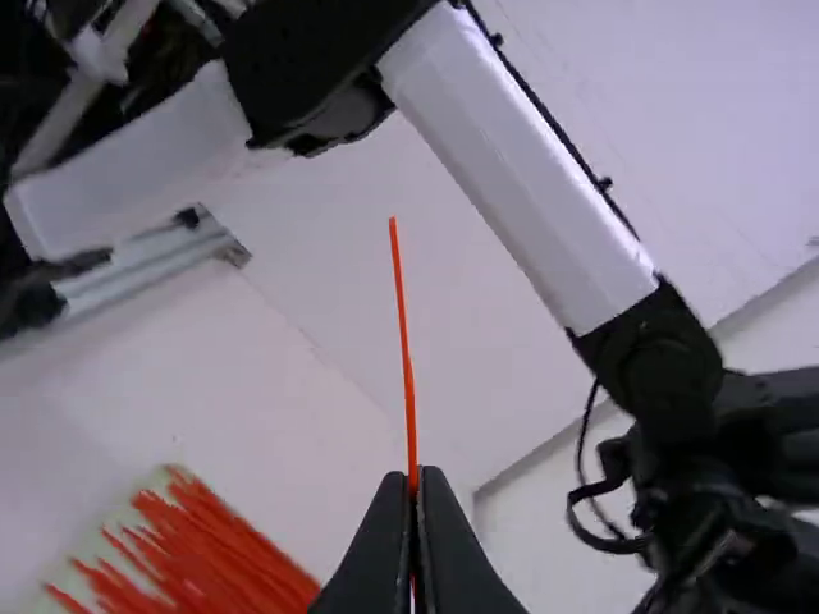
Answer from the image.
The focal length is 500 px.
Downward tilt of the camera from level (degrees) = 19
